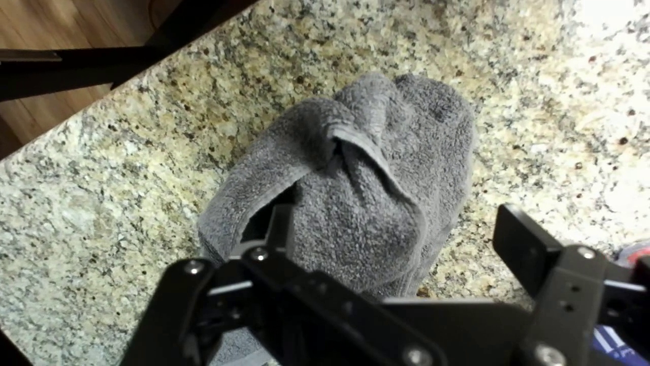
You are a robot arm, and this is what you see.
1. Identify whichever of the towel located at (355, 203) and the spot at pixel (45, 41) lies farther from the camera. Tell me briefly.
The spot at pixel (45, 41), I'd say.
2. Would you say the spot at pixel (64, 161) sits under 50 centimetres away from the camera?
yes
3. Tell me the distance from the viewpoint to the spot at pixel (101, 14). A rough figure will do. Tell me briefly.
Close to 123 centimetres.
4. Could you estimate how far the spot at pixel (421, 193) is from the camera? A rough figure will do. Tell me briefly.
Depth: 22 centimetres.
